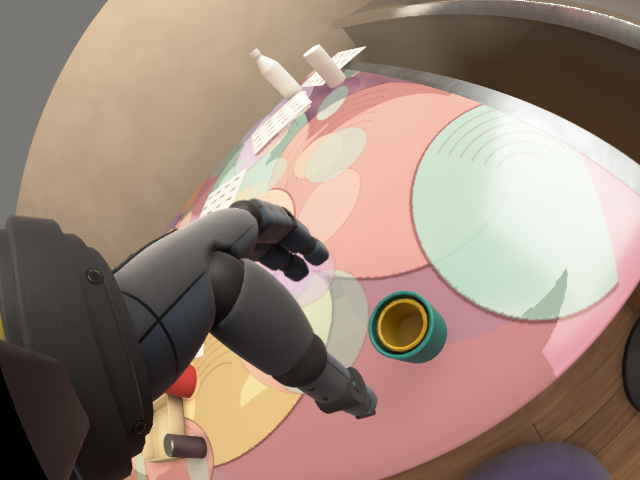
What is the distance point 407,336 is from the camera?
0.215 meters

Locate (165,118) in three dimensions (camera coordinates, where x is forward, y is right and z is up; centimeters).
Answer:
(113.2, -83.8, 65.9)

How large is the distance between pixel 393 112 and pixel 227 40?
114.7 centimetres

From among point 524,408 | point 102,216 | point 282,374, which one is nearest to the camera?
point 282,374

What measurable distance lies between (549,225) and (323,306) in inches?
10.27

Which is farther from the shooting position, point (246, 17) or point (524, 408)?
point (246, 17)

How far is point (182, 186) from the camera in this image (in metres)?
1.413

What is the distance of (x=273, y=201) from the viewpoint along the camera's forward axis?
0.506m

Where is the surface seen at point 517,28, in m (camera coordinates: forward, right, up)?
(0.296, 0.409, 0.438)

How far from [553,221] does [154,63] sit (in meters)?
1.574

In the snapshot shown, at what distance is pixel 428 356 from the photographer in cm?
18.4

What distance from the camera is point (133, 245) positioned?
152.1cm

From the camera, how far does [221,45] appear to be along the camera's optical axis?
0.995 meters

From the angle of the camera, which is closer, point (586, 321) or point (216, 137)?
point (586, 321)

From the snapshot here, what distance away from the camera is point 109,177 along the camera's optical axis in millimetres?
1187

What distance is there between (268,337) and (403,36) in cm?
101.3

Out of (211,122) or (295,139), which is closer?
(295,139)

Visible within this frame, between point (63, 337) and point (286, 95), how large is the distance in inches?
36.39

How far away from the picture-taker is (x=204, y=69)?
104.7 centimetres

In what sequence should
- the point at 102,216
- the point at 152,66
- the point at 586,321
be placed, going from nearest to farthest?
the point at 586,321 → the point at 152,66 → the point at 102,216

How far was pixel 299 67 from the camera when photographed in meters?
1.196

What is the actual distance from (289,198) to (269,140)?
12.52 inches

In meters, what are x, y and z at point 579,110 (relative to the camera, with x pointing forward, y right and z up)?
(0.302, 0.551, 0.275)
